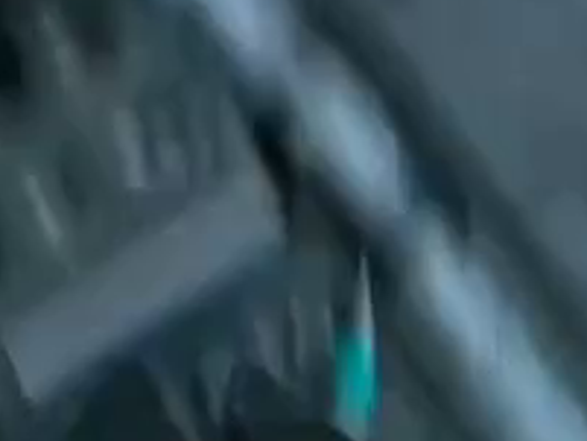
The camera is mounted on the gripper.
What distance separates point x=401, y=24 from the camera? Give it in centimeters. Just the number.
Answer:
16.7
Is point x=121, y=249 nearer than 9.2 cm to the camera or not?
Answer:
No.
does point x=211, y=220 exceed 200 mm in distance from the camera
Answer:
No.
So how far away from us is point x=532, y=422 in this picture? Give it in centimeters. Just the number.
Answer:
16.2
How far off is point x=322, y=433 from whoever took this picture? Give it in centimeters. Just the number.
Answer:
8.4
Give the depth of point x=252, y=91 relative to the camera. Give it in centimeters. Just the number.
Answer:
15.7
